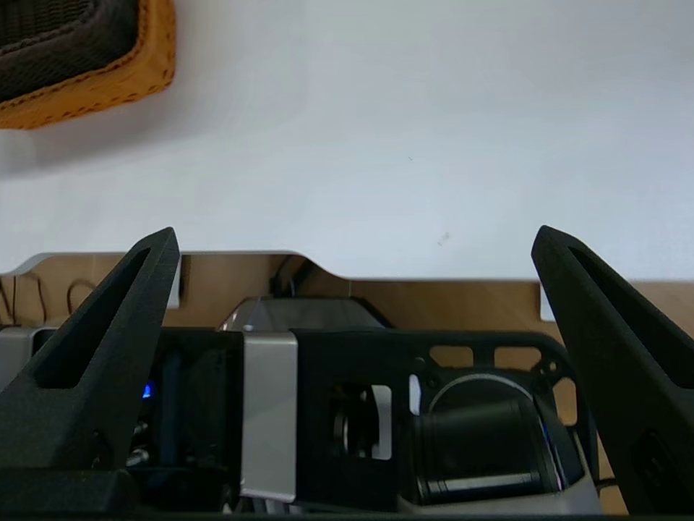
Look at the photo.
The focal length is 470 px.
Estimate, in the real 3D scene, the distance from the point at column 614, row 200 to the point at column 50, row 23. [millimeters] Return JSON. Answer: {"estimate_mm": 652}
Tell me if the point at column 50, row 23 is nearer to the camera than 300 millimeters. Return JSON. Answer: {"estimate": false}
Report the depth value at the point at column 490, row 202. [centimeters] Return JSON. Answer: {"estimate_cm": 38.1}
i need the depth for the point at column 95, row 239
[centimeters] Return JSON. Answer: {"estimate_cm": 48.6}
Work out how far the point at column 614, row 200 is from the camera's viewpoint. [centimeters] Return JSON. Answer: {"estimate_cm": 35.9}
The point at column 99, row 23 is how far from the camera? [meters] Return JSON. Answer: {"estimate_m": 0.397}
